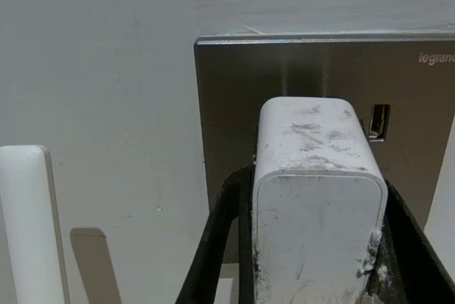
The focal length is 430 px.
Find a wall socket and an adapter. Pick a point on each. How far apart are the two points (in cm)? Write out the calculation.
Wall socket: pixel (331, 73), depth ≈ 14.0 cm
Adapter: pixel (316, 221), depth ≈ 10.2 cm
Difference across the image ≈ 4.8 cm
Depth difference = 14.0 − 10.2 = 3.8 cm
Straight-line distance = √(difference across the image² + depth difference²) = √(4.8² + 3.8²) = 6.1 cm
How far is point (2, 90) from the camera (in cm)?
14.5
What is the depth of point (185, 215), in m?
0.175
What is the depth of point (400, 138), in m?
0.156
